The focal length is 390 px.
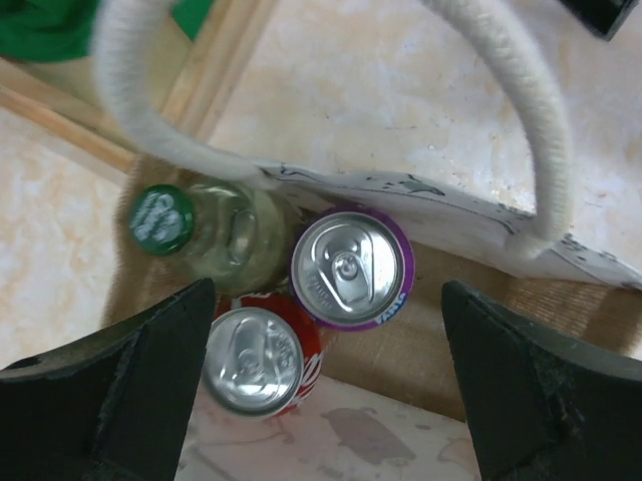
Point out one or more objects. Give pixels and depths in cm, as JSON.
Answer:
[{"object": "purple can", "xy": [351, 269], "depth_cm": 18.6}, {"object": "green-capped bottle", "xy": [163, 216], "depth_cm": 14.2}, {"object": "red can", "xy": [257, 362], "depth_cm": 18.8}]

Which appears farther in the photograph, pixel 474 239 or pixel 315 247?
pixel 474 239

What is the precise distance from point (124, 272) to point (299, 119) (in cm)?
19.4

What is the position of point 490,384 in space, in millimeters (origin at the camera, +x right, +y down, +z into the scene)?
(45, 39, 106)

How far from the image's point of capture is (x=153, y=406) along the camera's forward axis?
0.098 meters

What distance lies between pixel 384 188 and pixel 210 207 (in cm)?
7.1

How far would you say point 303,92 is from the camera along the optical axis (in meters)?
0.314

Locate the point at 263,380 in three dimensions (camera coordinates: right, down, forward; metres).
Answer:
(-0.030, 0.067, 0.188)

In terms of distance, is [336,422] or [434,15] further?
[434,15]

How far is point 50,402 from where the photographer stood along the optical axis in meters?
0.062

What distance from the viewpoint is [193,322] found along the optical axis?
0.126 metres

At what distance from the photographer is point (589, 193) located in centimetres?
27.8

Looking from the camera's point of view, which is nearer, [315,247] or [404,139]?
[315,247]

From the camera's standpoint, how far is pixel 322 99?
31.1cm

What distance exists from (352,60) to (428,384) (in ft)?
0.836

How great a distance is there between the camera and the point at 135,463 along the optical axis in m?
0.090

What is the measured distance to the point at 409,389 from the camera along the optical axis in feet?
0.940
